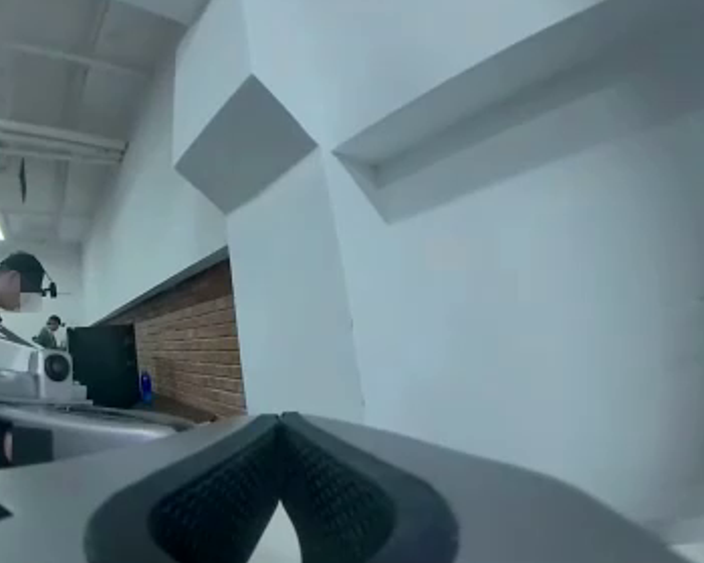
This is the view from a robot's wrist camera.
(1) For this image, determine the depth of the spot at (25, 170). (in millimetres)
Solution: ~1725 mm.
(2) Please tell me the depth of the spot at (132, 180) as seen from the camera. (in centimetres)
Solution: ~166.3 cm.
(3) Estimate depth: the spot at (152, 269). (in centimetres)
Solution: ~135.6 cm.
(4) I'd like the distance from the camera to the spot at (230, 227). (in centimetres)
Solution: ~78.6 cm.
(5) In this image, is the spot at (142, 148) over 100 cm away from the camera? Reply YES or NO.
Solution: YES.
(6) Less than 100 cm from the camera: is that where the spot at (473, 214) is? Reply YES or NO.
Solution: YES.
